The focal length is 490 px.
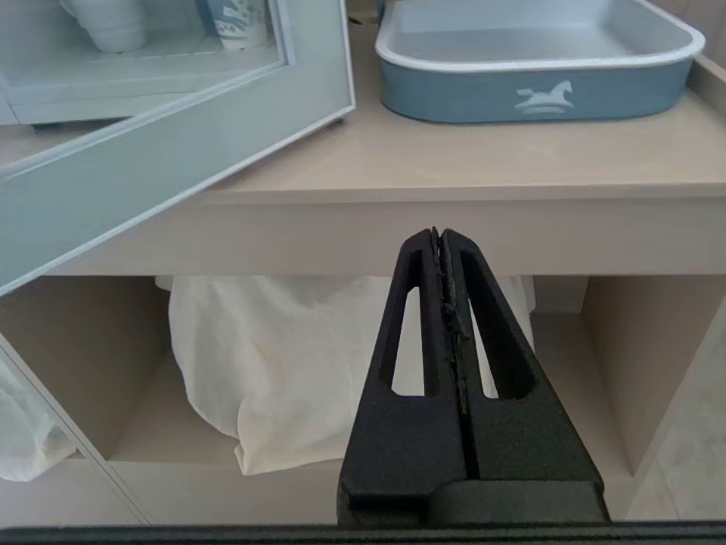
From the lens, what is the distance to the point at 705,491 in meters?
1.049

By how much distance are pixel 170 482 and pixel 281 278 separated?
1.443 feet

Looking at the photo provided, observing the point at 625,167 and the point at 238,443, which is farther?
the point at 238,443

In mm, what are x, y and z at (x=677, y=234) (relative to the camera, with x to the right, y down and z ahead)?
(282, -35, 418)

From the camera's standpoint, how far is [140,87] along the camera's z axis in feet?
1.741

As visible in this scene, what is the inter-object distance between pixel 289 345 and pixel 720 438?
1.115m

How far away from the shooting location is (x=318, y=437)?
0.740 m

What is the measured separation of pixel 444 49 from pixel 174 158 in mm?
443

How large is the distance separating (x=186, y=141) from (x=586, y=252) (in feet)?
1.175

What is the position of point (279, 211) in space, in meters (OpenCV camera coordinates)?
(-0.075, -0.055, 0.443)

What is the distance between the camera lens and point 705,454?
1108 mm

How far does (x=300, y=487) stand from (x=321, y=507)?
0.057 meters

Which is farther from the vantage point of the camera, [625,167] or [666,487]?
[666,487]

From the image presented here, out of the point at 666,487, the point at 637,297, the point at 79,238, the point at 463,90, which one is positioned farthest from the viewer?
the point at 666,487

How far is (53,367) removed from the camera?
2.288 ft

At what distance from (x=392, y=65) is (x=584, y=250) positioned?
0.873 feet

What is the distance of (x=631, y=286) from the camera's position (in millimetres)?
688

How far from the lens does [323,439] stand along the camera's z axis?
2.433 ft

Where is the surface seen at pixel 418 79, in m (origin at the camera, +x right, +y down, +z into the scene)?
(0.055, -0.194, 0.484)

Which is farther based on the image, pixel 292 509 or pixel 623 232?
pixel 292 509

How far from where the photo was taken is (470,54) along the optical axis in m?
0.656

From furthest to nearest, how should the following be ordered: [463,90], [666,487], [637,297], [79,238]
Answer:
[666,487]
[637,297]
[463,90]
[79,238]

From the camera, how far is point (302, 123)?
0.470 meters
